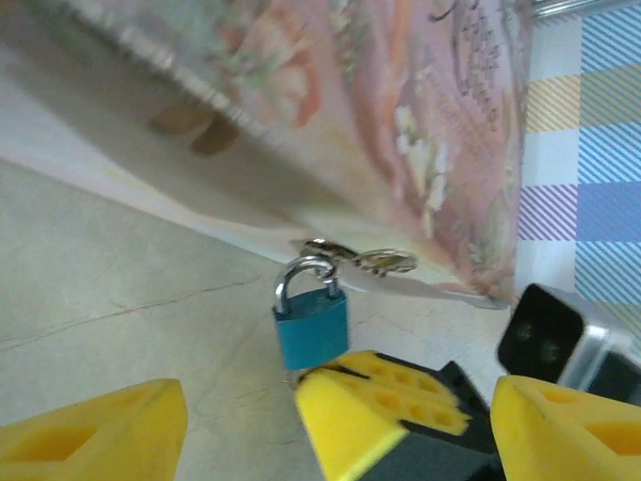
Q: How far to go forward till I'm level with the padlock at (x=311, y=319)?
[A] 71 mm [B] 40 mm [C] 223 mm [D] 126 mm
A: [B] 40 mm
